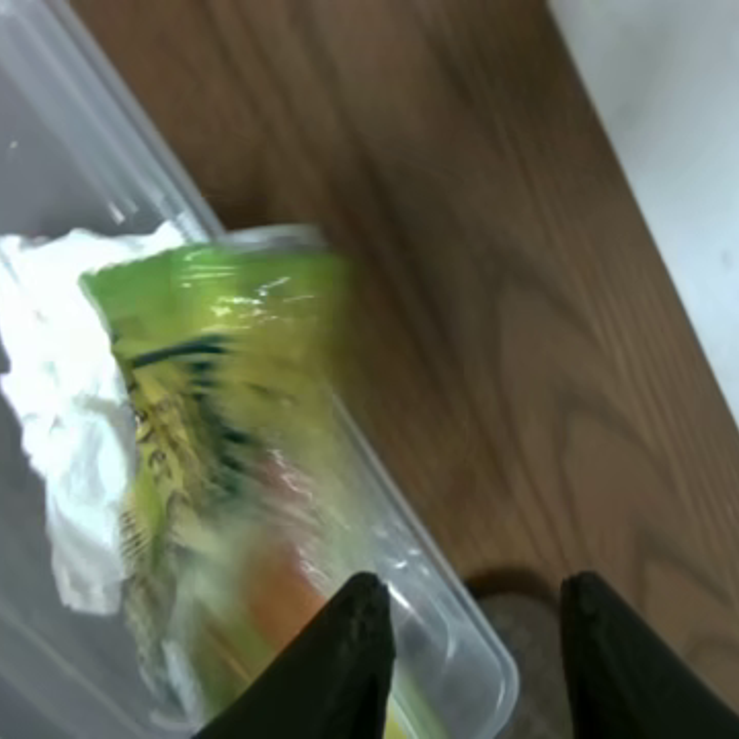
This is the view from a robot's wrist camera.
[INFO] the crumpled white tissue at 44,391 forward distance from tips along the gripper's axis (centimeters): 12.4
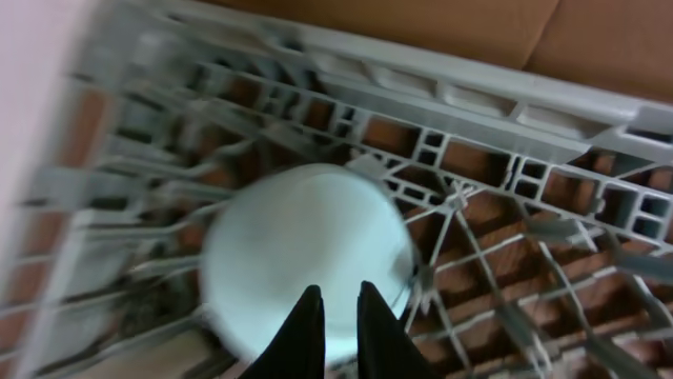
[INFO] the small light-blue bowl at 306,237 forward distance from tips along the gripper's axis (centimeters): 8.3
